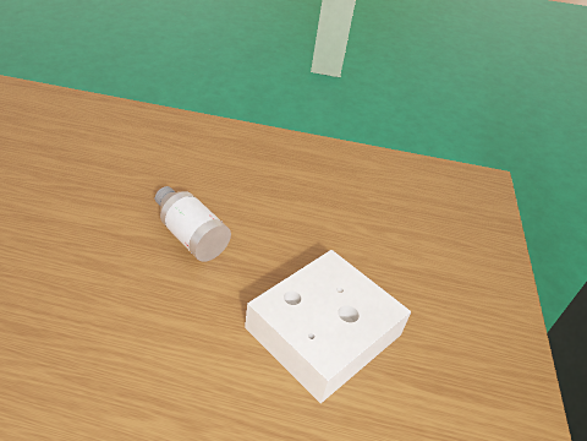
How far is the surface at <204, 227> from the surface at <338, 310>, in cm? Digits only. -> 19.9
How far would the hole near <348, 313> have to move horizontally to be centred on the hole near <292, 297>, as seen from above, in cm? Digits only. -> 6.6
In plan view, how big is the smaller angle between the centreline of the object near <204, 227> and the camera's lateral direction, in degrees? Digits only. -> 47
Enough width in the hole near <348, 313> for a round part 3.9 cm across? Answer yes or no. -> no
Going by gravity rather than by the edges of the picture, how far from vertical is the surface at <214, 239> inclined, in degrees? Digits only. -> 0
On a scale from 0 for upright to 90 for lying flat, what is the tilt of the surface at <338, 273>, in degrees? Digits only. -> 90
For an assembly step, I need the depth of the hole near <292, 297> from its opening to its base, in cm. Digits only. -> 1.6
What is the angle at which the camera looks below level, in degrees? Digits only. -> 41
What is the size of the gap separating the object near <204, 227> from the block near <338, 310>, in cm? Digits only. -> 11.1
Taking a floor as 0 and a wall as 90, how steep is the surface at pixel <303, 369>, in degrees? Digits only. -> 90
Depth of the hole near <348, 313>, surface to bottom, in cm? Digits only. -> 2.0
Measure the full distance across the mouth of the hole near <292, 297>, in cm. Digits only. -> 2.1
